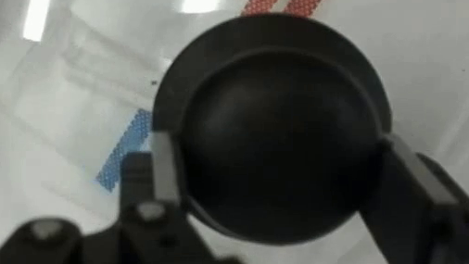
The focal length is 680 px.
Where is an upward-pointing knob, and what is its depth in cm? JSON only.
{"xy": [284, 127], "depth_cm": 15.6}
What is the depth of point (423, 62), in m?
0.29
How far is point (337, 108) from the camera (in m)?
0.15
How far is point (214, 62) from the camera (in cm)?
16.5
